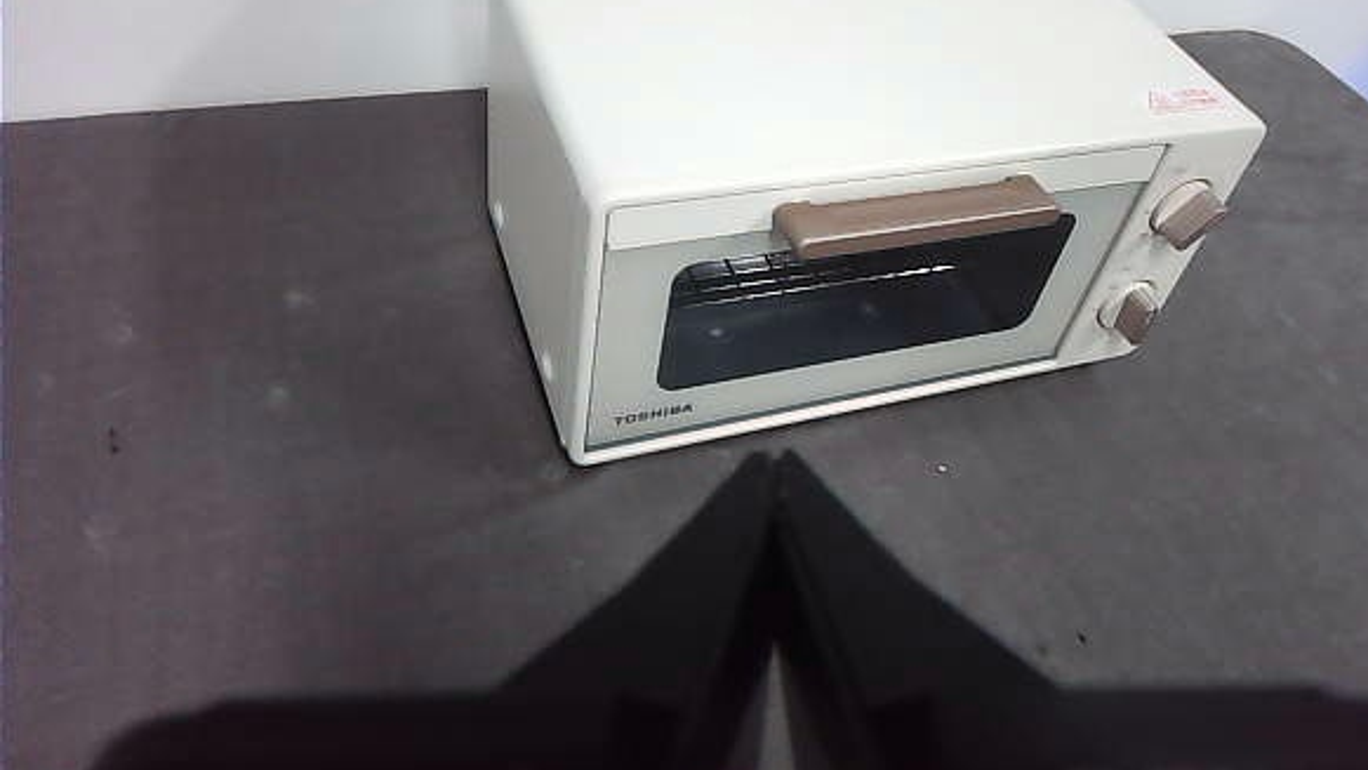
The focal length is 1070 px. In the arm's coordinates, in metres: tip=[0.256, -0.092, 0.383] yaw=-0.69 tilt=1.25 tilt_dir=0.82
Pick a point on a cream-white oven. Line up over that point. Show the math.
Cream-white oven: at (804, 182)
Spot straight below the gripper: below the image
Gap right in the image: about 0.041 m
Gap up in the image: about 0.302 m
Image right, in the arm's axes = (cos(yaw), sin(yaw)) = (cos(-0.69), sin(-0.69)) = (0.771, -0.637)
Image up, in the arm's axes = (-sin(yaw), cos(yaw)) = (0.637, 0.771)
Move = gap right * image right + gap up * image up = 0.041 * (0.771, -0.637) + 0.302 * (0.637, 0.771) = (0.224, 0.207) m
New position = tip + move = (0.256, -0.092) + (0.224, 0.207) = (0.480, 0.115) m
Distance to move = sqrt(0.224^2 + 0.207^2) = 0.305 m
Lined up before the move (within 0.02 m)? 0.305 >= 0.02, so no
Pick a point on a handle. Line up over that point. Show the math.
Handle: at (1013, 206)
Spot straight below the gripper: below the image
Gap right in the image: about 0.141 m
Gap up in the image: about 0.320 m
Image right, in the arm's axes = (cos(yaw), sin(yaw)) = (cos(-0.69), sin(-0.69)) = (0.771, -0.637)
Image up, in the arm's axes = (-sin(yaw), cos(yaw)) = (0.637, 0.771)
Move = gap right * image right + gap up * image up = 0.141 * (0.771, -0.637) + 0.320 * (0.637, 0.771) = (0.313, 0.157) m
New position = tip + move = (0.256, -0.092) + (0.313, 0.157) = (0.569, 0.065) m
Distance to move = sqrt(0.313^2 + 0.157^2) = 0.350 m
Lined up before the move (within 0.02 m)? 0.350 >= 0.02, so no
